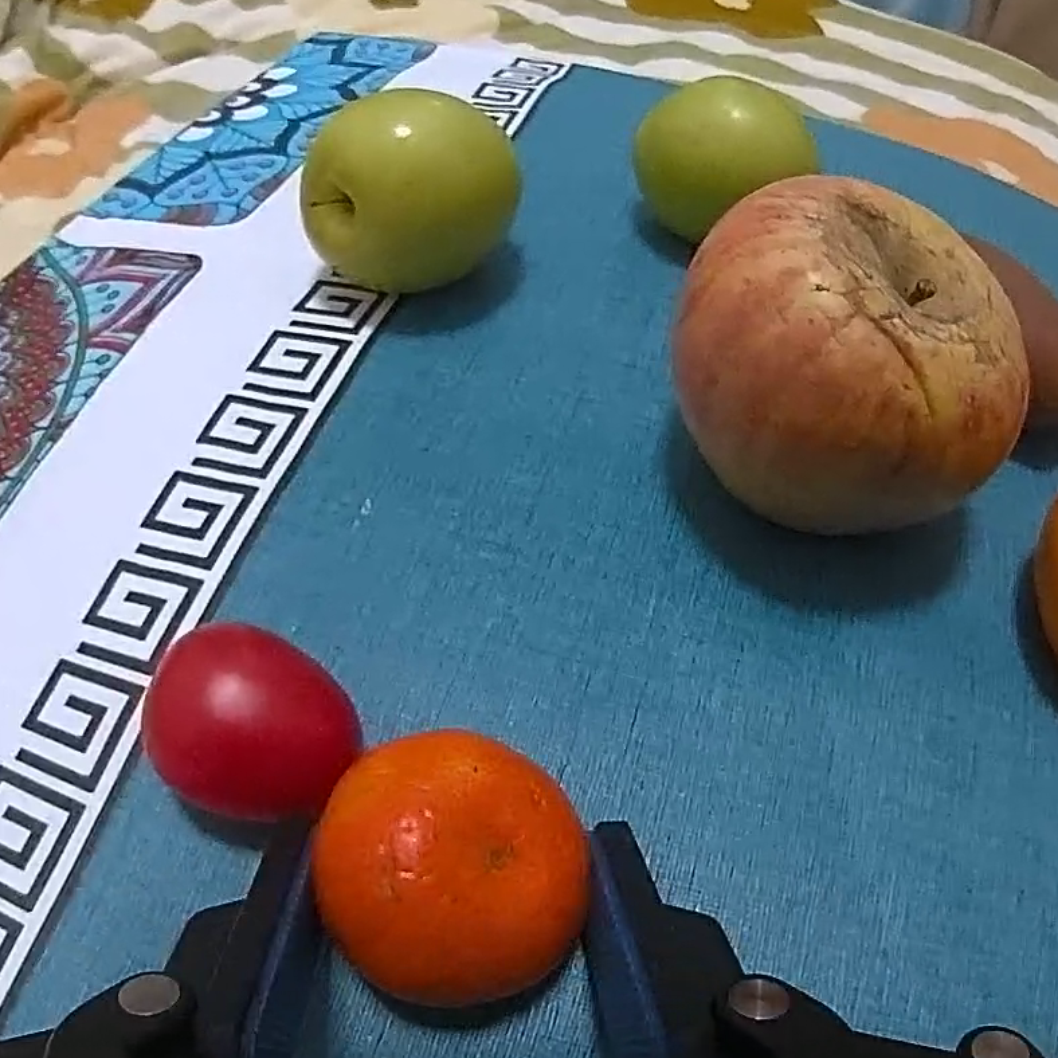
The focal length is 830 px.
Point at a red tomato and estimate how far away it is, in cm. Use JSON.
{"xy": [249, 727], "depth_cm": 11.7}
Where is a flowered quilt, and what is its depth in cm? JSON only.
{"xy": [40, 54], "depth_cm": 69.6}
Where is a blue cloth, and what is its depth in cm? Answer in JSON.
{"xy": [846, 751], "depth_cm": 13.4}
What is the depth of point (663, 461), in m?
0.170
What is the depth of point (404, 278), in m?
0.185
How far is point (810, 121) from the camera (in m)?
0.275
